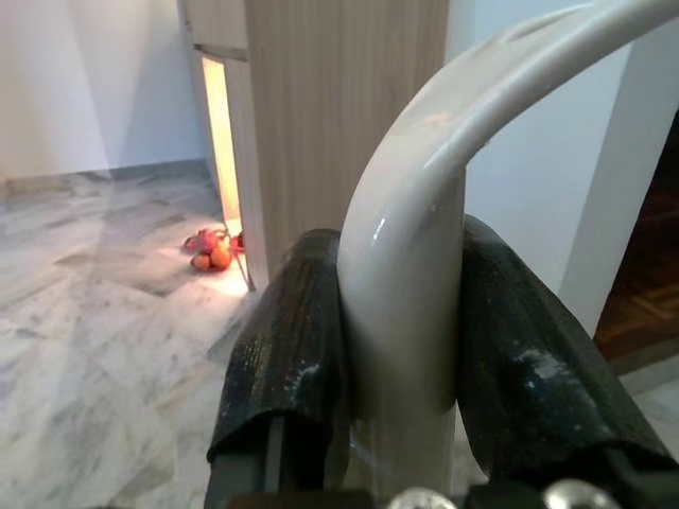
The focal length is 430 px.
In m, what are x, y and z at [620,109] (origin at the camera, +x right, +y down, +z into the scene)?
(0.426, -0.212, 0.652)

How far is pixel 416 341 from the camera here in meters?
0.066

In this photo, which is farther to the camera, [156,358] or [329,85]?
[156,358]

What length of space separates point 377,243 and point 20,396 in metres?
1.361

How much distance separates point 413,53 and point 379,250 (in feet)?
3.215

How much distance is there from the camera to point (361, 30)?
880 millimetres

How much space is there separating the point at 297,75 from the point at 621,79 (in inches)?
22.50

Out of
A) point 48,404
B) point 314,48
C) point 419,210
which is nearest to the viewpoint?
point 419,210

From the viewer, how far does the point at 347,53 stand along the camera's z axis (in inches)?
35.18

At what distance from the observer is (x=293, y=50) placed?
34.04 inches

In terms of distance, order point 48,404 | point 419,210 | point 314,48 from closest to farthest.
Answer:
point 419,210, point 314,48, point 48,404

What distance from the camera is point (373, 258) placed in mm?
62

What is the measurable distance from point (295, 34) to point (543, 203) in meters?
0.581

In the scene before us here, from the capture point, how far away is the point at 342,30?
2.857ft

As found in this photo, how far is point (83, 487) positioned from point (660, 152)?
4.054 feet

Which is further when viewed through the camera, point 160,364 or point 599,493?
point 160,364

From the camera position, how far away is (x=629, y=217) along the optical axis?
76.8 cm

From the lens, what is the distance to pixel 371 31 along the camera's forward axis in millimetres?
886

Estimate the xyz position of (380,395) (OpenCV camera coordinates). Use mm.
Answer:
(7, 24, 71)

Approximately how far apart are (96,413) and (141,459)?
20.9cm

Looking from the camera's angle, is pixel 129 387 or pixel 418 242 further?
pixel 129 387

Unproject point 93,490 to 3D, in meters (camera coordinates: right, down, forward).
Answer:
(-0.490, 0.481, 0.859)

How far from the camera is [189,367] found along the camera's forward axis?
1.169 m
